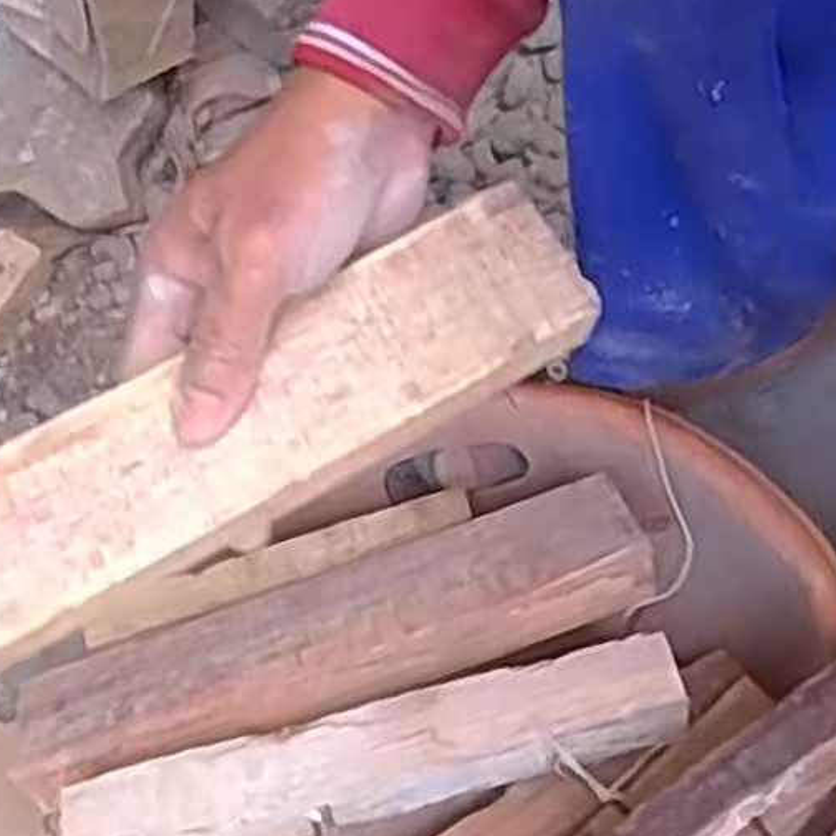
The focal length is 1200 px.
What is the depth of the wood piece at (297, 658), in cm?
57.7
